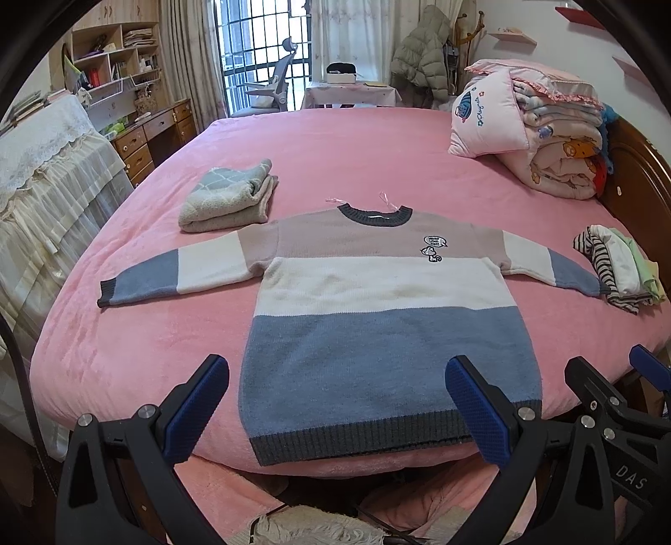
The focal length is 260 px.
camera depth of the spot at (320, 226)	54.0 centimetres
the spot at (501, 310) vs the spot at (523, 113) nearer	the spot at (501, 310)
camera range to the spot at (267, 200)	57.8 centimetres
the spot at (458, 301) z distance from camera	40.3 centimetres
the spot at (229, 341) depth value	36.3 centimetres
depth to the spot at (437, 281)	43.5 centimetres
